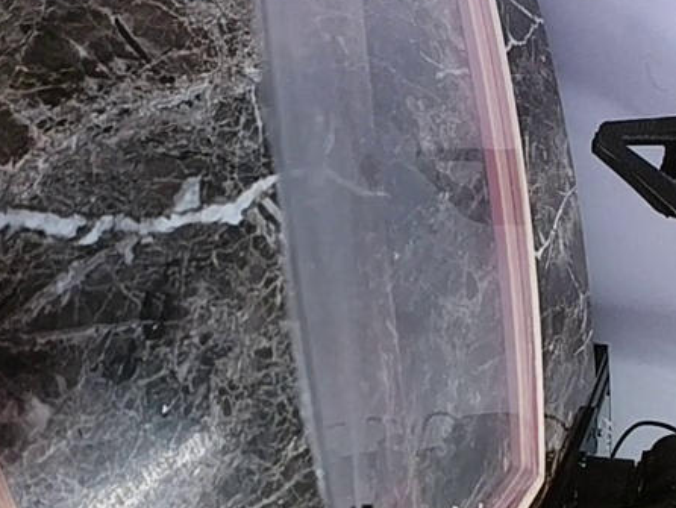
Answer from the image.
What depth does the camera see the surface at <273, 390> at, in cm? That's 17.2 centimetres.
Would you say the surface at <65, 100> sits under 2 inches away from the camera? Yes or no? no
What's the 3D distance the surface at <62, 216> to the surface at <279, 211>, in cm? Roughly 7.7 centimetres.
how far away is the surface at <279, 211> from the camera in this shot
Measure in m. That's 0.178 metres.
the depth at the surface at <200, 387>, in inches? Its depth is about 5.9 inches.
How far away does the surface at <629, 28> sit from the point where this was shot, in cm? About 46.2 centimetres.
